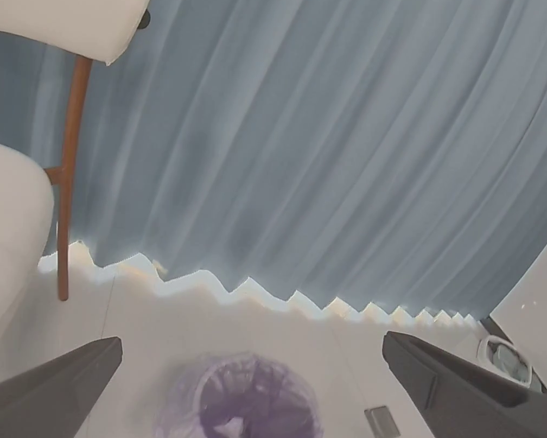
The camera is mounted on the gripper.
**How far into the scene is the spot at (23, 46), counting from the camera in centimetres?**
about 36.4 cm

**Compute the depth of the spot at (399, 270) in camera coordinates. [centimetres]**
about 108.2 cm

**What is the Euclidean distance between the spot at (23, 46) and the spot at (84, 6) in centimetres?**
about 31.8 cm

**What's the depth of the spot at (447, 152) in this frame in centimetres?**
about 81.3 cm

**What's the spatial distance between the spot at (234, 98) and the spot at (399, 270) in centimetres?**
about 91.0 cm

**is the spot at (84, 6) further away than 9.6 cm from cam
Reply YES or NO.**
YES

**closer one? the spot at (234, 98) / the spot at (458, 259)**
the spot at (234, 98)

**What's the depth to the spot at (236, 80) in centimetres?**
about 55.4 cm

